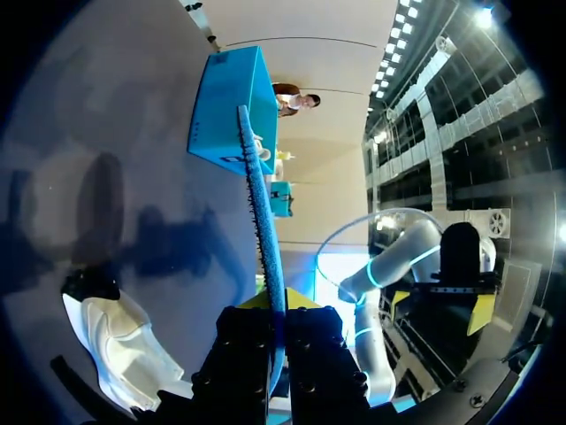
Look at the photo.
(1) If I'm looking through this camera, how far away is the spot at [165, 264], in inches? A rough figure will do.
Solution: Estimated at 12 in.
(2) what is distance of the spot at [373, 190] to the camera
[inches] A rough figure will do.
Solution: Estimated at 249 in.
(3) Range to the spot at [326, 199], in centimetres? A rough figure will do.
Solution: The spot at [326, 199] sits about 241 cm away.
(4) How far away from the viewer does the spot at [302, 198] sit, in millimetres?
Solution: Looks like 2451 mm.
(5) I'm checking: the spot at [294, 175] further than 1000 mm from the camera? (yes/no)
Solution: yes
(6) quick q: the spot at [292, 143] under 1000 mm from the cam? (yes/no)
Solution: no
